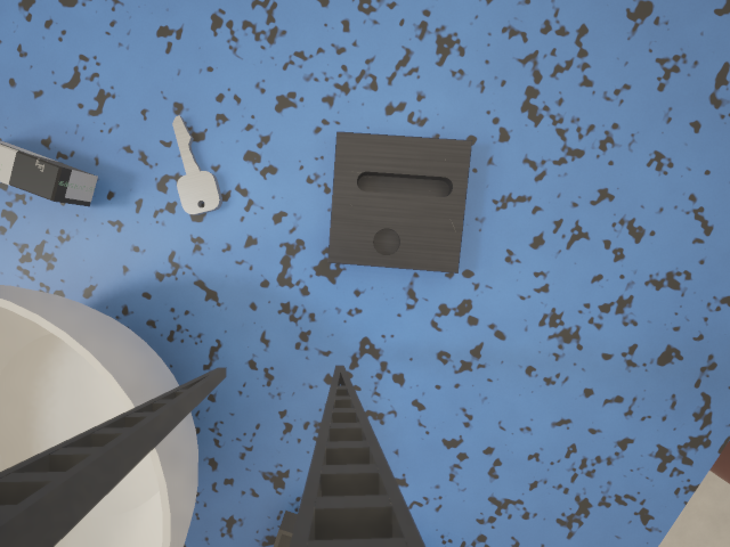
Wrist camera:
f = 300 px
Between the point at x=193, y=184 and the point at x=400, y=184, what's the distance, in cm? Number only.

11

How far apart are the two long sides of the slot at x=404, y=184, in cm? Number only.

1

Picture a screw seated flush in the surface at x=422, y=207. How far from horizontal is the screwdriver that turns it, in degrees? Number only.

90

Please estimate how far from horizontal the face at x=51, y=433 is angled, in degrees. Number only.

0

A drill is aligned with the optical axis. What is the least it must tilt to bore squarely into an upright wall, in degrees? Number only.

85

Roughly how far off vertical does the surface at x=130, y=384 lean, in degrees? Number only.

3

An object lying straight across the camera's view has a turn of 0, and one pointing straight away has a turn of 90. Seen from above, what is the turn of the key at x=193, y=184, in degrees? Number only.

77

